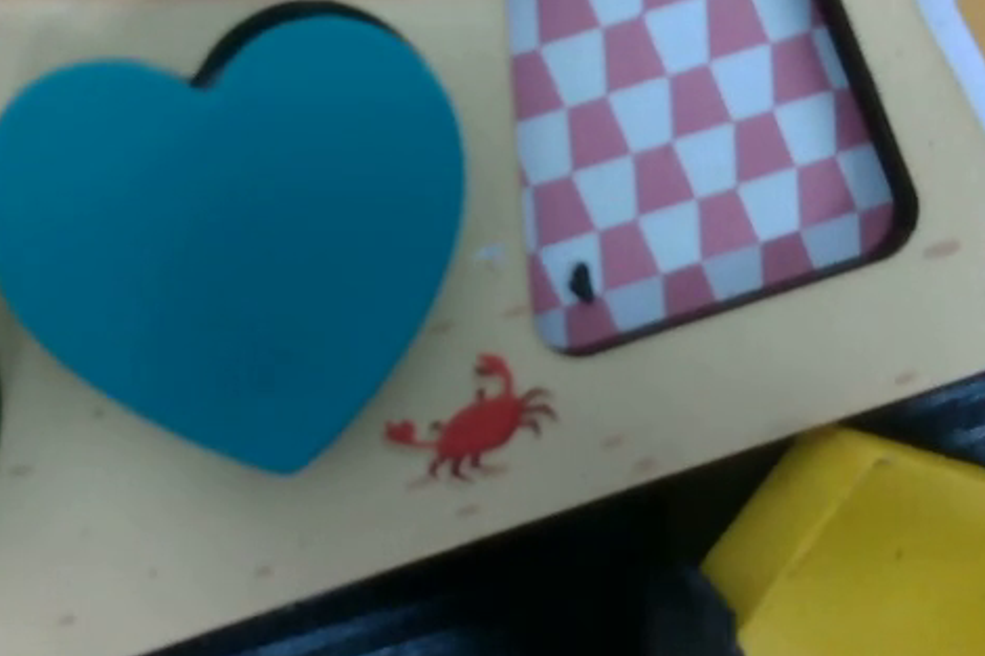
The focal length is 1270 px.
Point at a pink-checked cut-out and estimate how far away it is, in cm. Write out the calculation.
Location: (705, 168)
Edges: (523, 155), (836, 53)
Apparent size = √((836 - 523)² + (155 - 53)²) = 329 px
Physical size ≈ 2.8 cm
Depth = focal length · physical size / apparent size = 1270 · 2.8 / 329 = 10.8 cm
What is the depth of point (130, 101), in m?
0.090
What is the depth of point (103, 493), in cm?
10.1
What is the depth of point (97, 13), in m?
0.095
